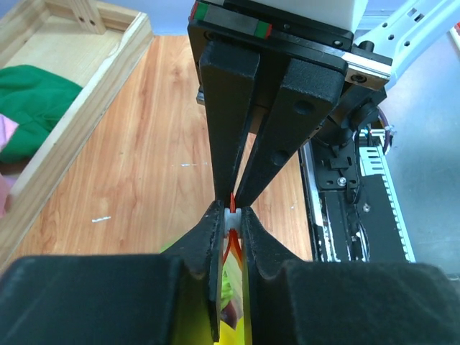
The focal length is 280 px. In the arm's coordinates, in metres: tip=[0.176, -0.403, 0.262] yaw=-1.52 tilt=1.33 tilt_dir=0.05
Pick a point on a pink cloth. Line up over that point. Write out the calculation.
Pink cloth: pixel (8, 126)
Spot straight below the gripper: (236, 272)
Error right in the image ~ -0.187 m
Error up in the image ~ 0.084 m
Image right, in the arm's axes = (cos(yaw), sin(yaw)) = (cos(-1.52), sin(-1.52)) = (0.051, -0.999)
Image up, in the arm's axes = (-sin(yaw), cos(yaw)) = (0.999, 0.051)
Move = error right * image right + error up * image up = -0.187 * (0.051, -0.999) + 0.084 * (0.999, 0.051) = (0.074, 0.191) m
Goal = tip + move = (0.176, -0.403) + (0.074, 0.191) = (0.250, -0.212) m
Length of the move = sqrt(0.074**2 + 0.191**2) = 0.205 m
Lined up already (within 0.02 m)? 0.205 >= 0.02, so no
